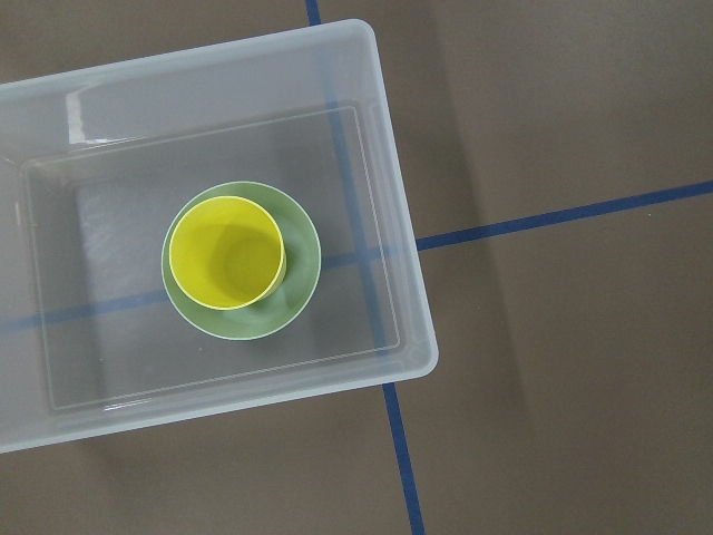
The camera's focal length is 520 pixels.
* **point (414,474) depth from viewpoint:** 40.7 cm
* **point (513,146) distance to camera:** 43.6 cm
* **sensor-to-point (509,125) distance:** 43.8 cm
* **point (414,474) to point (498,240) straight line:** 19.9 cm
